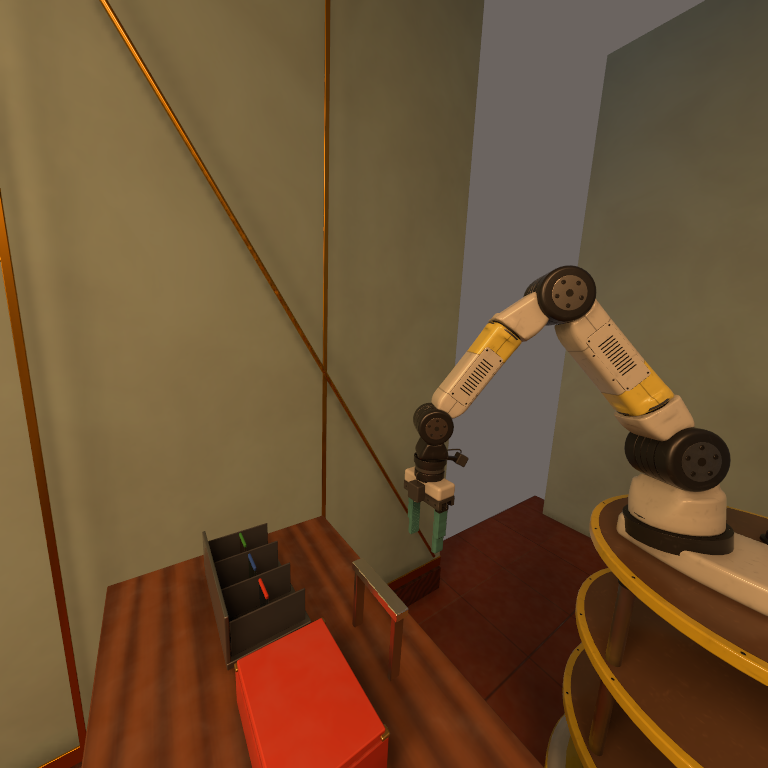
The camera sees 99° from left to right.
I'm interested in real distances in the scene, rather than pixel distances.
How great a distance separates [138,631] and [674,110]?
9.354 ft

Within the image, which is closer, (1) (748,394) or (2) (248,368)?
(2) (248,368)

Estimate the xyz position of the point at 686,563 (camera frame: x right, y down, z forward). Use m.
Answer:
(0.548, 0.325, 0.592)

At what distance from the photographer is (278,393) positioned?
1081mm

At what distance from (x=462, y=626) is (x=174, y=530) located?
1281 millimetres

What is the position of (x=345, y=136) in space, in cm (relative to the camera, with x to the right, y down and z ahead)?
(-12.5, -80.5, 106.3)

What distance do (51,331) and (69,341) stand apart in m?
0.036

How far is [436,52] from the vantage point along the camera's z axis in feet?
3.955

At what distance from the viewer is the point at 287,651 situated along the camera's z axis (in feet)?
1.504

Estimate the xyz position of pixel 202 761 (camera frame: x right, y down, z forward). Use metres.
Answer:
(-0.219, 0.456, 0.394)

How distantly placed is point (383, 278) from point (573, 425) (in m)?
1.719

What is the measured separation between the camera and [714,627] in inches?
19.46

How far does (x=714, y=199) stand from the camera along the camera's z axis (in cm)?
157.5

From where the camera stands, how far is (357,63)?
104.5 centimetres

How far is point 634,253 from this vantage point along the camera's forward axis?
1845mm

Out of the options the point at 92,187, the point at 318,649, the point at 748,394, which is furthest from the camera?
the point at 748,394

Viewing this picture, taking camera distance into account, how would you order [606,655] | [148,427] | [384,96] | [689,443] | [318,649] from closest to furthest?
[318,649]
[689,443]
[606,655]
[148,427]
[384,96]

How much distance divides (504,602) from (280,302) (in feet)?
5.654

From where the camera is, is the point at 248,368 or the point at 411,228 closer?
the point at 248,368

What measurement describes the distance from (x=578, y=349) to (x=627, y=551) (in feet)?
1.380

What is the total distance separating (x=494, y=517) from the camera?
2334mm

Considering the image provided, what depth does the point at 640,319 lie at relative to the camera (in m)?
1.845

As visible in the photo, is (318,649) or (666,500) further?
(666,500)
